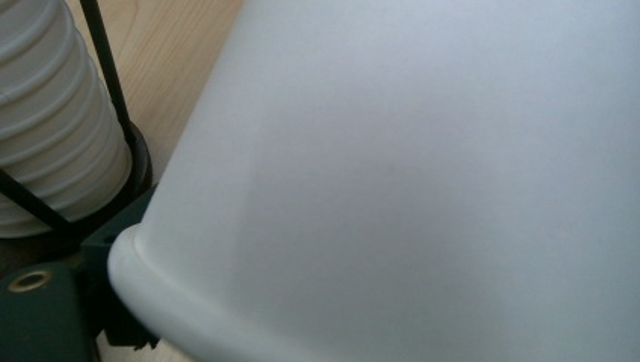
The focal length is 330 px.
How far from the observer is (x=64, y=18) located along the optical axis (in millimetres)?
125

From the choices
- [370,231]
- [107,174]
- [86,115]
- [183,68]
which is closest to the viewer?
[370,231]

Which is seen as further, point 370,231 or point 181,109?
point 181,109

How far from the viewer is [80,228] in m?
0.172

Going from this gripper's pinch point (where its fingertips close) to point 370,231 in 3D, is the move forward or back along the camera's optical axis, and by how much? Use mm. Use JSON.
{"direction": "back", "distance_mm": 52}

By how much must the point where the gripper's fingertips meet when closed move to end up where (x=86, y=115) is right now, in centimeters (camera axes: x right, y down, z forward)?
(-11.5, -3.2, 3.5)

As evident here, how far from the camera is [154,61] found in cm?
26.5

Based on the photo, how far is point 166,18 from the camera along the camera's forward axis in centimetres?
29.6

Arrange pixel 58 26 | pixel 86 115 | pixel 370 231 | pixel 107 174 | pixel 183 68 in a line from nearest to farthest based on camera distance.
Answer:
pixel 370 231 < pixel 58 26 < pixel 86 115 < pixel 107 174 < pixel 183 68

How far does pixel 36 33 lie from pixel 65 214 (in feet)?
0.298

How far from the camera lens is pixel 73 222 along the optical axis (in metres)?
0.170

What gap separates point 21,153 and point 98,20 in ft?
0.218

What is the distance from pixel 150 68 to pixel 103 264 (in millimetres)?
243

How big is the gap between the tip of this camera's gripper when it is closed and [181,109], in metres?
0.183

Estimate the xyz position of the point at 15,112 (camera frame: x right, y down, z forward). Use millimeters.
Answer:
(-108, -25, 116)

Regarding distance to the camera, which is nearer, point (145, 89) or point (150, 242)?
point (150, 242)

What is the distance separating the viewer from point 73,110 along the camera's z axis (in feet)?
0.451

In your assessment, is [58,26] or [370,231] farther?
[58,26]

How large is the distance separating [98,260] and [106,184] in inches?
5.27

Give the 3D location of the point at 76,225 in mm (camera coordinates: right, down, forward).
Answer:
(-128, 23, 171)

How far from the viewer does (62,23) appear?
0.124 meters

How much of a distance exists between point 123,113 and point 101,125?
0.100ft

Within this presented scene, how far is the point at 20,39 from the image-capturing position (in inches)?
4.20

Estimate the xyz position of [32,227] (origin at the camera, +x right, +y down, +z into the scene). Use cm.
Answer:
(-14.1, 2.2, 16.0)

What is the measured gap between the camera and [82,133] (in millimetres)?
147

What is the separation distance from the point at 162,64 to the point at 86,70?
0.435 feet
